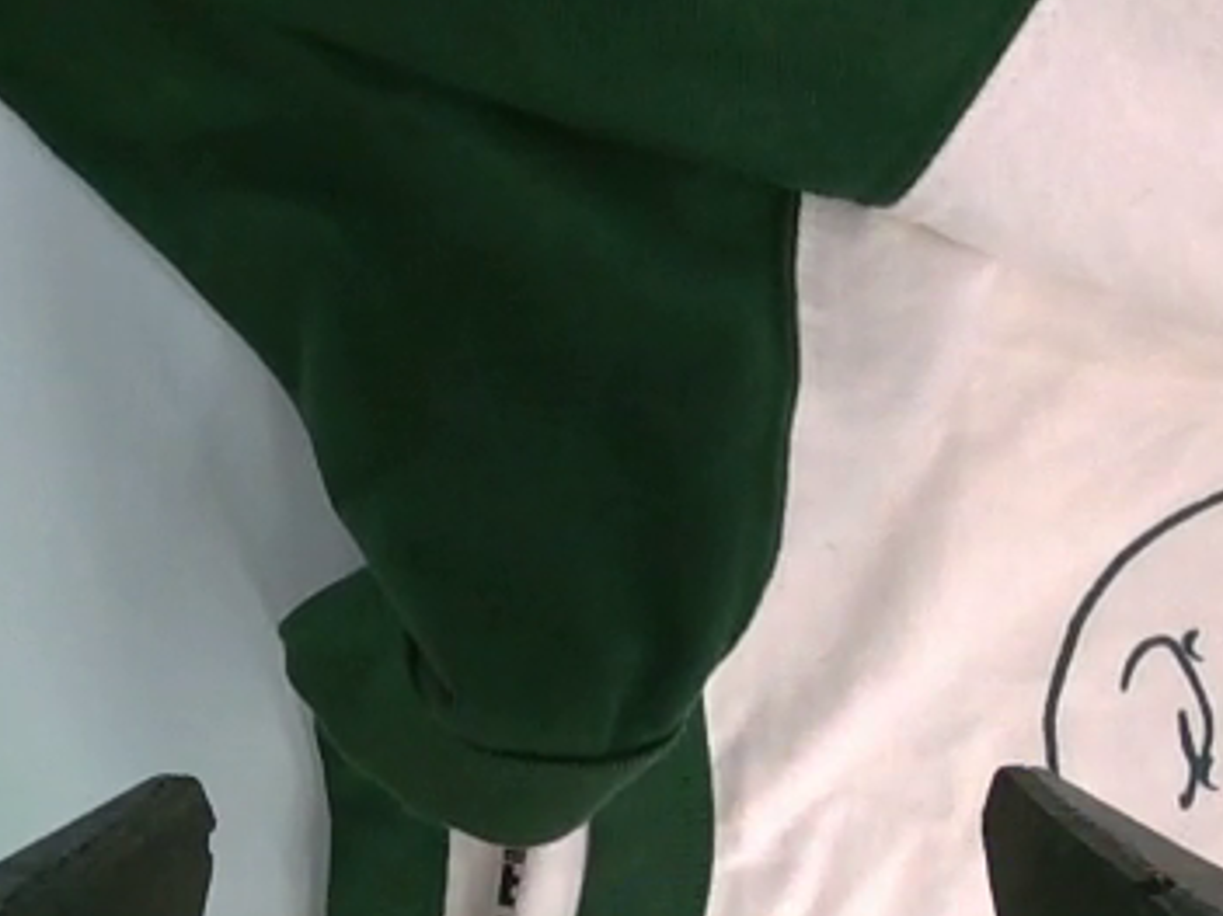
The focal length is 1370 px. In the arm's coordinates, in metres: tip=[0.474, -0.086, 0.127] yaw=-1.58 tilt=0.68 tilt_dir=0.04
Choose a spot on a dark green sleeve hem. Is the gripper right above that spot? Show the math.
Dark green sleeve hem: at (353, 666)
Going straight down, the gripper lands at: (614, 663)
Offset right in the picture: about -0.045 m
Offset up in the picture: about -0.003 m
Picture right, in the arm's axes = (cos(yaw), sin(yaw)) = (cos(-1.58), sin(-1.58)) = (-0.009, -1.000)
Picture up, in the arm's axes = (-sin(yaw), cos(yaw)) = (1.000, -0.009)
Move = offset right * picture right + offset up * picture up = -0.045 * (-0.009, -1.000) + (-0.003) * (1.000, -0.009) = (-0.003, 0.045) m
Goal = tip + move = (0.474, -0.086) + (-0.003, 0.045) = (0.471, -0.041) m
Distance to move = sqrt((-0.003)^2 + 0.045^2) = 0.045 m
Lined up (within 0.02 m)? 0.045 >= 0.02, so no
